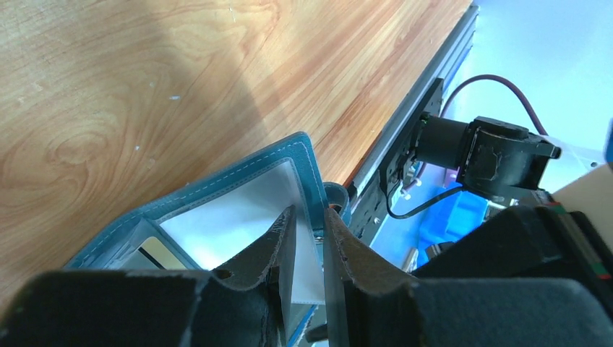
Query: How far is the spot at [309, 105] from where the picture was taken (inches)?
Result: 8.1
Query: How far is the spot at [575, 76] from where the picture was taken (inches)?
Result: 21.3
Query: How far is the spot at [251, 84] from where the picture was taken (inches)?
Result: 6.2
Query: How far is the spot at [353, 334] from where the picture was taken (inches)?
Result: 2.1
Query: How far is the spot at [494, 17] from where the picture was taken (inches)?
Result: 21.6
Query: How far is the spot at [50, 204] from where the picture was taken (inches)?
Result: 4.0
